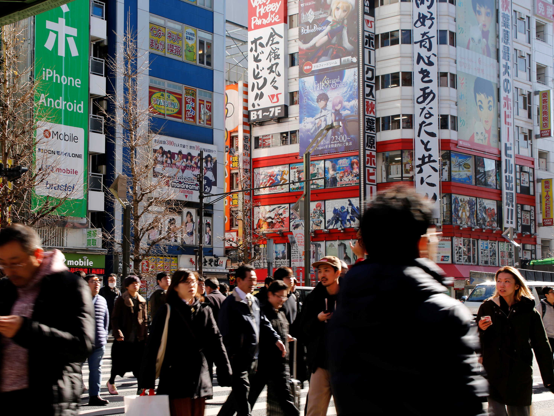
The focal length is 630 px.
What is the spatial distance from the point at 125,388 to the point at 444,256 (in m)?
34.6

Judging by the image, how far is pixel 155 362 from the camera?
505cm

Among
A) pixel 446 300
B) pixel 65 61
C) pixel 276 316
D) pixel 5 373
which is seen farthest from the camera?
pixel 65 61

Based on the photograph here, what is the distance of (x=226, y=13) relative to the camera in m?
53.0

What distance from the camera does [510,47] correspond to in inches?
1896

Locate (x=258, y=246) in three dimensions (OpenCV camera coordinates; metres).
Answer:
(-1.38, 2.76, 45.42)

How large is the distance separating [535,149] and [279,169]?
20603mm

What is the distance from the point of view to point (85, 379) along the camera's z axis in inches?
430

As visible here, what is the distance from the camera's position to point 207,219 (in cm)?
3606

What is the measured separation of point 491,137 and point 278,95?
1587cm

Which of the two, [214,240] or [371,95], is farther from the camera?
[371,95]

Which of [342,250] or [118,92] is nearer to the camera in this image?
[118,92]

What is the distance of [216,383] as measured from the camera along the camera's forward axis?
11193 millimetres

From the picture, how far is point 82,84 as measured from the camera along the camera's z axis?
29649mm

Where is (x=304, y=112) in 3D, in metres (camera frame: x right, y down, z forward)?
(2.01, -6.90, 45.42)

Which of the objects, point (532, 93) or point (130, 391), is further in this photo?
point (532, 93)

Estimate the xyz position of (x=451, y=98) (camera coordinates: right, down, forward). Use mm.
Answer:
(11902, -7468, 42997)

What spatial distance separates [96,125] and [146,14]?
22.7 feet

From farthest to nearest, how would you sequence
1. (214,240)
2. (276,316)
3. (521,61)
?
1. (521,61)
2. (214,240)
3. (276,316)

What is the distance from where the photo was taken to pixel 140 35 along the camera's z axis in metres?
32.7

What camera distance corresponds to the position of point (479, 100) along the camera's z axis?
44877 mm

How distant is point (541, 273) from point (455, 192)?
53.1ft

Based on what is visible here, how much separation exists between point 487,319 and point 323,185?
39579mm
